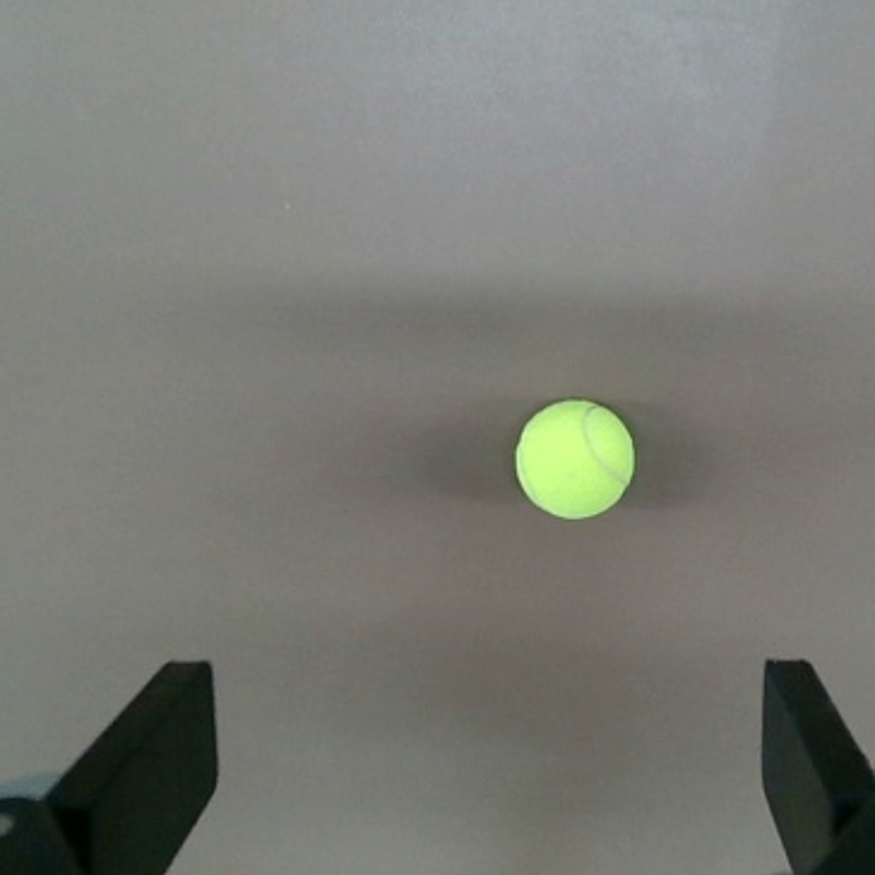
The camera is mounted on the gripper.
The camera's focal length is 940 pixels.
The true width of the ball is 6 cm.
